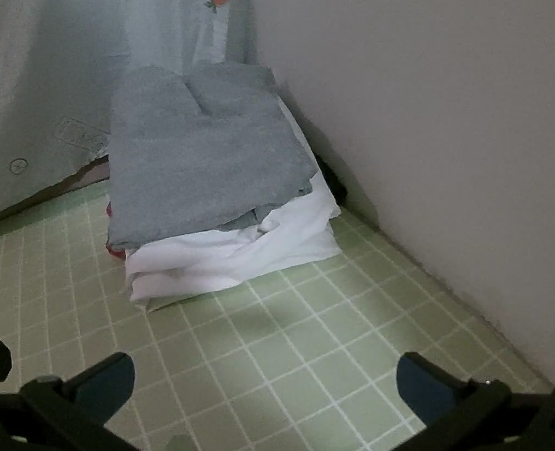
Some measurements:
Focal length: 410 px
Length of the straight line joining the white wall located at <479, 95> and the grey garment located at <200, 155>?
27.9 centimetres
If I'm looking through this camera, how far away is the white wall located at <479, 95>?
26.2 centimetres
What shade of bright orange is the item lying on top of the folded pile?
The item on top of the pile is grey, not bright orange.
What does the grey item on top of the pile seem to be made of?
Soft fabric
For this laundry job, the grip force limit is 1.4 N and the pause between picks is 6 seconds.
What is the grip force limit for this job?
The grip force limit is 1.4 N.
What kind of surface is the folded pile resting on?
It rests on a green surface marked with a grid of pale lines.
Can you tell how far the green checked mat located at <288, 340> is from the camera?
33.6 centimetres
